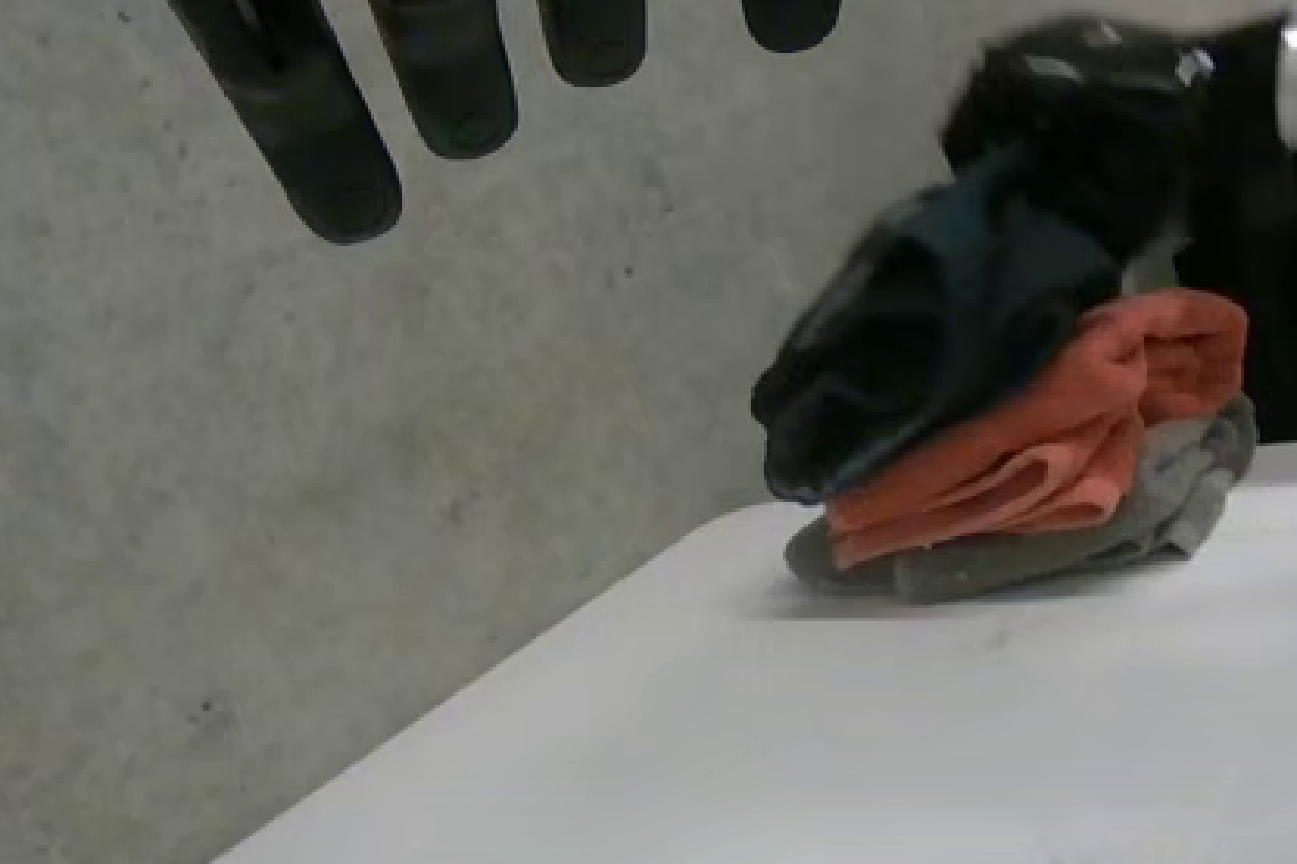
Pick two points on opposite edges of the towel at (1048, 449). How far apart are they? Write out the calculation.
Physical size ≈ 7.4 cm
Opposite edges: (1012, 399), (1102, 523)
Size in pixels = sqrt((1102 - 1012)^2 + (523 - 399)^2) = 153 px
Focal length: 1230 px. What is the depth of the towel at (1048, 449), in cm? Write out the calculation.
Depth = focal length * physical size / size in pixels = 1230 * 7.4 / 153 = 59.5 cm
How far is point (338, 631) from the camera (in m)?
0.75
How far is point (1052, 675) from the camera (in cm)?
55.5
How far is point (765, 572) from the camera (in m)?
0.83
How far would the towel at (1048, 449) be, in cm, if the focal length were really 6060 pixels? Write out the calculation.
Depth = focal length * physical size / size in pixels = 6060 * 7.4 / 153 = 293.1 cm
